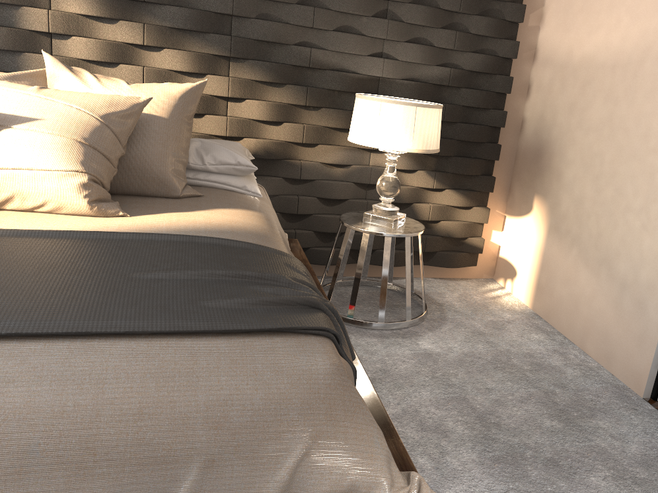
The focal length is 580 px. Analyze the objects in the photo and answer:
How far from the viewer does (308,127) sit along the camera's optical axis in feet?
10.4

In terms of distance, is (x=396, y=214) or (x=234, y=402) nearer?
(x=234, y=402)

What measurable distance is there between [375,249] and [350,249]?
0.15 m

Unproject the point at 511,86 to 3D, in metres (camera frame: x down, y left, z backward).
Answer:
(-0.94, -1.07, -3.31)

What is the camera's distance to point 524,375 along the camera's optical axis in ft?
8.31

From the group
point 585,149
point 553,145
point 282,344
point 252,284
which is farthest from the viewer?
point 553,145

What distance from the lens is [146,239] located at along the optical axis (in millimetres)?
1820

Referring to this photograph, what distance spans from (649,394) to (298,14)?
247cm

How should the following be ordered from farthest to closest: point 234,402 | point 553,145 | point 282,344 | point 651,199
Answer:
1. point 553,145
2. point 651,199
3. point 282,344
4. point 234,402

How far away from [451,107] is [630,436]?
1974 millimetres

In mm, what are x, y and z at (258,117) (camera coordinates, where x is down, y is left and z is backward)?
(-675, 364, -3094)

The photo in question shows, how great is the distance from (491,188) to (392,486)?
255 centimetres

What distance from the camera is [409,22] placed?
3106mm

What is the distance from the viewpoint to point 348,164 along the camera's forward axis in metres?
3.27

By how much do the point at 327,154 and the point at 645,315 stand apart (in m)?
1.81

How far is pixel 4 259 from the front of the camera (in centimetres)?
157

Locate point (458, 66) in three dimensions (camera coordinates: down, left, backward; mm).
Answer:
(-1027, -740, -3250)

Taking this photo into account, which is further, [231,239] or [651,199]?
[651,199]

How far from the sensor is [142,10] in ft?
9.44

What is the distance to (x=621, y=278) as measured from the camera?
8.43ft

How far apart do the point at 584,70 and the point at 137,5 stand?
7.35 ft

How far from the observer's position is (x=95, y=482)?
3.63 feet

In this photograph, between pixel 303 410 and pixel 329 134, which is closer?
pixel 303 410
